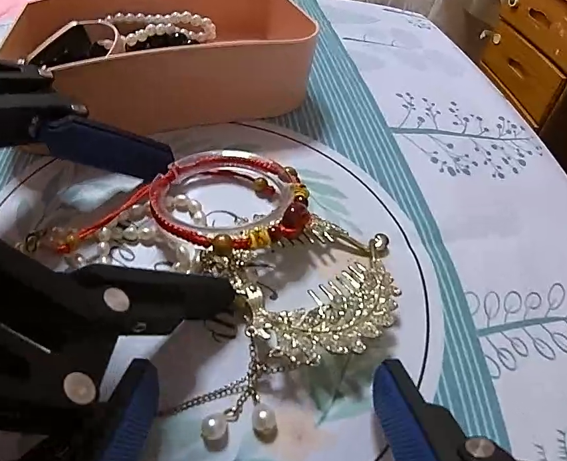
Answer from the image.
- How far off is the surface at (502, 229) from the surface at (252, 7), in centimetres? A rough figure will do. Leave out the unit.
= 23
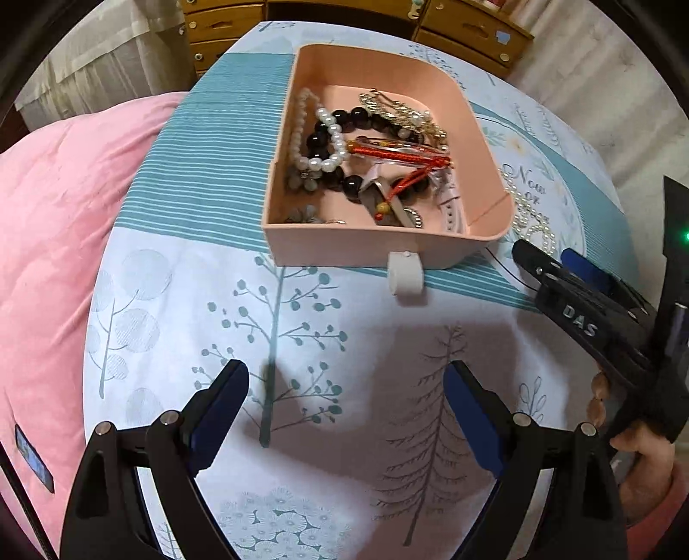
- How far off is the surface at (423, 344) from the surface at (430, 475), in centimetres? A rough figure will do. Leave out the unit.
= 9
